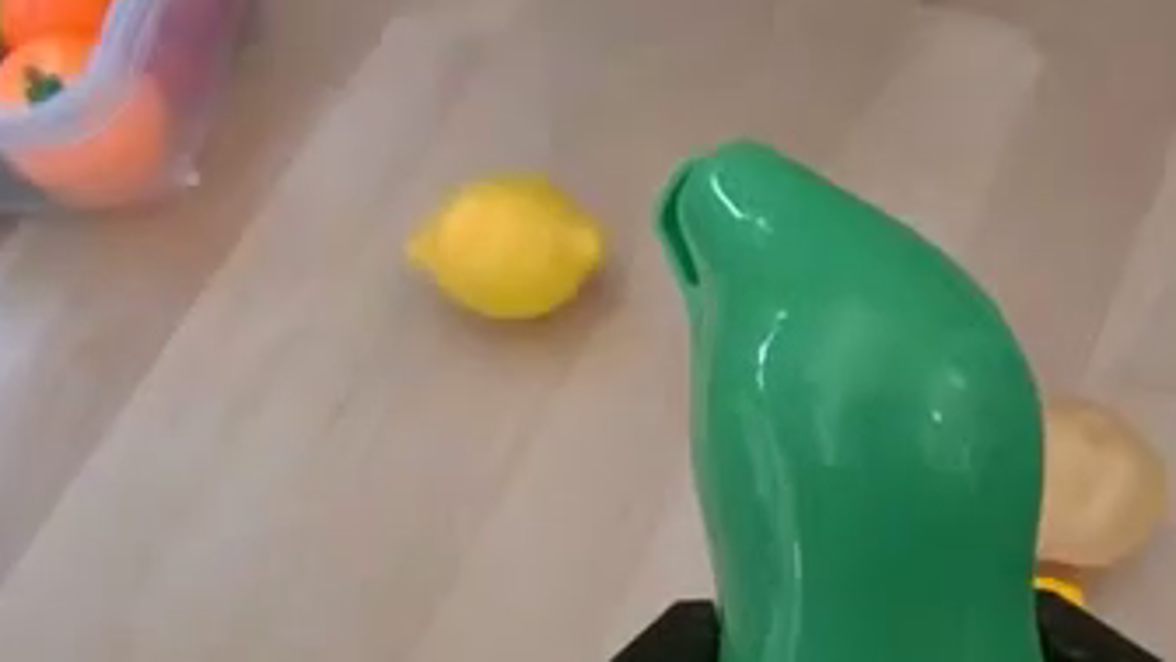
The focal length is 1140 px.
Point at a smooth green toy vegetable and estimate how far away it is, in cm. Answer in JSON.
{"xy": [869, 429], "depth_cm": 7.6}
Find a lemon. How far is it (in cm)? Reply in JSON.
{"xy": [502, 246], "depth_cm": 32.9}
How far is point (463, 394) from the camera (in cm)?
35.0
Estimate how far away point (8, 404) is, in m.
0.378
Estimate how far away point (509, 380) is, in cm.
34.9
